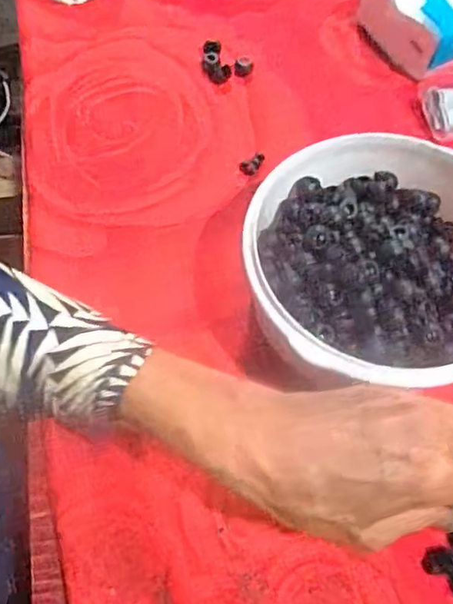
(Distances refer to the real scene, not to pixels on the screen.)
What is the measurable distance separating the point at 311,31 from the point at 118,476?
1.316 feet

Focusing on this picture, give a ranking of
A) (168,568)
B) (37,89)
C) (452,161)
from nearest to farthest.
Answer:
(168,568)
(452,161)
(37,89)

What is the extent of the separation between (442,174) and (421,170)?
0.013 meters

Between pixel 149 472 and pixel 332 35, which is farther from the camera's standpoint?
pixel 332 35

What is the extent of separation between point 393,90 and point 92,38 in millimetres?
256

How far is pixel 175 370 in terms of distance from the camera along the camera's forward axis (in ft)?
0.999

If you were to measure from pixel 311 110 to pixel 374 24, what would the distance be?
100 mm

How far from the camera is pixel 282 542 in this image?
0.353 metres

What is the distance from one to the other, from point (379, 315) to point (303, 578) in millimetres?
152

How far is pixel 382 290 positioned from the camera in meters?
0.356

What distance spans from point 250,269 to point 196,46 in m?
0.258

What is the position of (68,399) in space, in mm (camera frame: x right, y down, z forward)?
(-79, 49, 304)

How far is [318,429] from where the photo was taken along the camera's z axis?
28.6 centimetres

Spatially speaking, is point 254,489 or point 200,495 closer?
point 254,489

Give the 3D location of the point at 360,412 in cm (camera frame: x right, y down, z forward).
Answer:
(6.2, 5.1, 29.2)

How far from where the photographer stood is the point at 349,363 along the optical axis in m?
0.325

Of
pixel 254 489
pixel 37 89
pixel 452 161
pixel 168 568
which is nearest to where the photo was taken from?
pixel 254 489

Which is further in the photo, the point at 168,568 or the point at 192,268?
the point at 192,268

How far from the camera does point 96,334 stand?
12.09 inches

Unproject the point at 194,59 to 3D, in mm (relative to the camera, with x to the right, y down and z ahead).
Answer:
(-28, -203, 513)

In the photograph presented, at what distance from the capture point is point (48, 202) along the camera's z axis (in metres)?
0.444

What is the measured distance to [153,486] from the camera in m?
0.358

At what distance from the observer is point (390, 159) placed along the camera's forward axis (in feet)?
1.314
